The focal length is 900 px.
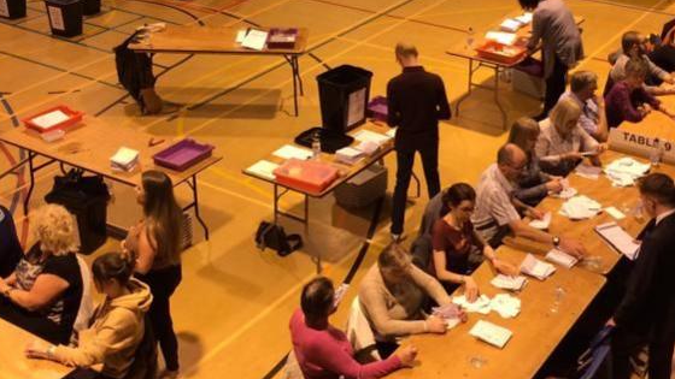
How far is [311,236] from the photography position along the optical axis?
25.5 feet

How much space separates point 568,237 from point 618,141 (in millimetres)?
1576

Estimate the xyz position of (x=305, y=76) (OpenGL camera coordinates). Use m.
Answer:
(-0.38, 1.36, -10.86)

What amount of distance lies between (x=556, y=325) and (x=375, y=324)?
41.4 inches

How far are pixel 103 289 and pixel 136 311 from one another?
22 cm

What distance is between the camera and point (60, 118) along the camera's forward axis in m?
7.79

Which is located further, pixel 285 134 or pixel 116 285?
pixel 285 134

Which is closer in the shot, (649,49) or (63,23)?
(649,49)

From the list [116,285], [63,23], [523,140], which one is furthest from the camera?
[63,23]

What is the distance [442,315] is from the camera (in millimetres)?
5313

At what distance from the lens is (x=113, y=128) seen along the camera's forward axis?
7877mm

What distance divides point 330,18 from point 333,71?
14.1ft

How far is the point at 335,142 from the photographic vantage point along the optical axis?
763 centimetres

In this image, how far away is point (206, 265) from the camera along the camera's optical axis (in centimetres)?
737

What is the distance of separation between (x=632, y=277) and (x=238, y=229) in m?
3.68

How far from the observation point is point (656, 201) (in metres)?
5.25

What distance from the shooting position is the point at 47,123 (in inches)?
303

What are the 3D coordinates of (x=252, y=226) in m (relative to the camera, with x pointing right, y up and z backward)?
(-0.74, -0.33, -7.88)

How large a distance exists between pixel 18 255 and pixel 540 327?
337 cm

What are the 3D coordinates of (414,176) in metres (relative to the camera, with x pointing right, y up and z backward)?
(0.72, 0.12, -8.55)

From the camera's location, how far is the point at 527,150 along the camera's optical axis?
21.6 ft

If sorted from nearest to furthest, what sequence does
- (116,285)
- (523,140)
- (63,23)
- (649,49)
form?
(116,285), (523,140), (649,49), (63,23)

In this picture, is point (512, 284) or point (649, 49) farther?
point (649, 49)
